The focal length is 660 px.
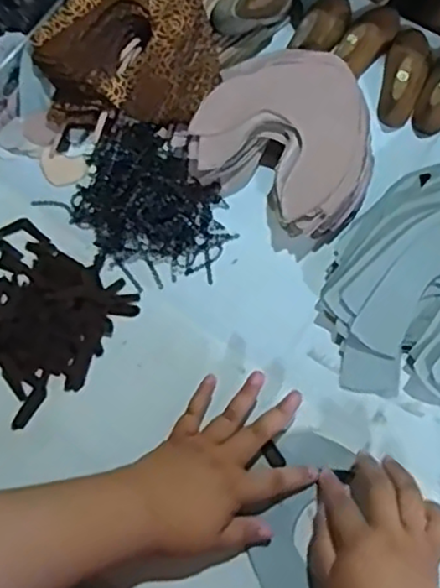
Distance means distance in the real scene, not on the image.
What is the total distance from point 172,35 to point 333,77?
0.589 ft

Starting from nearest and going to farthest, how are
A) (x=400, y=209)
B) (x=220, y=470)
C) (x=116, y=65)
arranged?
(x=220, y=470)
(x=400, y=209)
(x=116, y=65)

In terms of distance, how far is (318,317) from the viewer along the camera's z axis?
666 millimetres

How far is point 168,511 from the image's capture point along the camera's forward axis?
532 millimetres

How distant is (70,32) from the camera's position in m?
0.704

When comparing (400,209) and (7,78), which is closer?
(400,209)

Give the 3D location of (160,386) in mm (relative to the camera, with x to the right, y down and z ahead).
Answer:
(-54, 84, 651)

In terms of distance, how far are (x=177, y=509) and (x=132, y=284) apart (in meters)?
0.233

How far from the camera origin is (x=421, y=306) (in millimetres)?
638

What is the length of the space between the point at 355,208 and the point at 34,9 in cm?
42.4

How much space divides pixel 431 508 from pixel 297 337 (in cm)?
19.4

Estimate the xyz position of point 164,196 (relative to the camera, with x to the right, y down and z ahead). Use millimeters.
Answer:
(-56, -101, 687)

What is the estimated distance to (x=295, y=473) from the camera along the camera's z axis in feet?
1.990

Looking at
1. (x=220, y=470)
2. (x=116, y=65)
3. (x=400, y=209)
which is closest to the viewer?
(x=220, y=470)

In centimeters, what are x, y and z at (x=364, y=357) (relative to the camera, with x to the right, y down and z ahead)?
(14.0, 6.0, 64.6)

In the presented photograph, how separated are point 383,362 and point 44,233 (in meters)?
0.367

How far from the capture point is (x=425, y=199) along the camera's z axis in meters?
0.638

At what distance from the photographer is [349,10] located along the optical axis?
78.2cm

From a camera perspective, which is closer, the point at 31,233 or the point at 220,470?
the point at 220,470

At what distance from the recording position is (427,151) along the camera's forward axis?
72.7 centimetres

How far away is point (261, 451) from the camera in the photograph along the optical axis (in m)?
0.625

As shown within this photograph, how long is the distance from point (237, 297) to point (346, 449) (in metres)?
0.178
